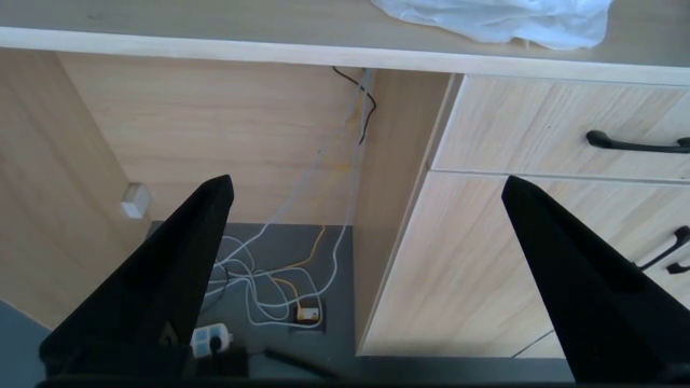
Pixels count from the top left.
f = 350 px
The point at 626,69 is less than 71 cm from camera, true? Yes.
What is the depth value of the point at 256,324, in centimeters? Approximately 112.0 cm.
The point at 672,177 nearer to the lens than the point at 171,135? Yes.
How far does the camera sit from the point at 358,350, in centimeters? Approximately 100.9 cm.
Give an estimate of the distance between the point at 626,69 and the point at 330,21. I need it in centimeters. Approximately 27.9 cm.
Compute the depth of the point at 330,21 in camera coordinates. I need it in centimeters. Approximately 34.5 cm.
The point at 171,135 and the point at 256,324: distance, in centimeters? Approximately 61.4 cm.
